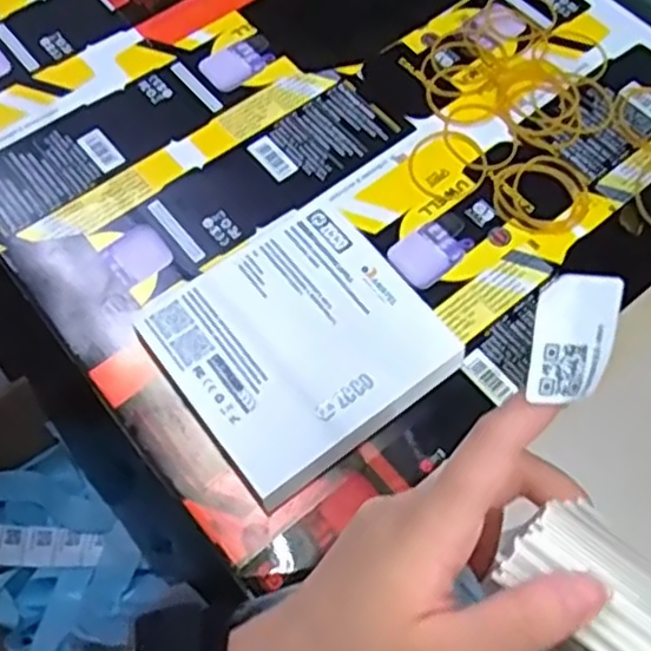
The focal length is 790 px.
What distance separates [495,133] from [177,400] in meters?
0.239

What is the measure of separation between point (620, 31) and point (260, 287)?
293 mm

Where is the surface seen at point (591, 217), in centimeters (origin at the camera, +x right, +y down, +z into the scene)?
(14.7, -6.0, 43.5)

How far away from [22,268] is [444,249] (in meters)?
0.225

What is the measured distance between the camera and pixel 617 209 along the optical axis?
0.438 metres

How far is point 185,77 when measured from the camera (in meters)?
0.480

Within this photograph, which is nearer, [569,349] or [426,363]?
[569,349]

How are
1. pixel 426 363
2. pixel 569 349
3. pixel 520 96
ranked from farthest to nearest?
pixel 520 96
pixel 426 363
pixel 569 349

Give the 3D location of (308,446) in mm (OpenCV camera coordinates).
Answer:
(-8, 55, 362)

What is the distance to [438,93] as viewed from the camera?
474 mm

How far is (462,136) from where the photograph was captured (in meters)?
0.461

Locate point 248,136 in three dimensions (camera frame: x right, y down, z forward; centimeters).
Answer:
(-4.5, -11.1, 46.4)

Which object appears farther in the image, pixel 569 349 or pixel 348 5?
pixel 348 5

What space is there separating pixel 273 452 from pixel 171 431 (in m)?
0.056

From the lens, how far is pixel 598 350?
240 millimetres

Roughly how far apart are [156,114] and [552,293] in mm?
311

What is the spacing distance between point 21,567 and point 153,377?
1.804ft

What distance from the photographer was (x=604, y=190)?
44.3cm

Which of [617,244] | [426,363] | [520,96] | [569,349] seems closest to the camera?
[569,349]

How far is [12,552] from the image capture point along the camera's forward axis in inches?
33.39

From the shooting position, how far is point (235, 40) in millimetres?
498

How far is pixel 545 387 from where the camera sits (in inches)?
9.27

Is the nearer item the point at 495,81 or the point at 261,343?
the point at 261,343
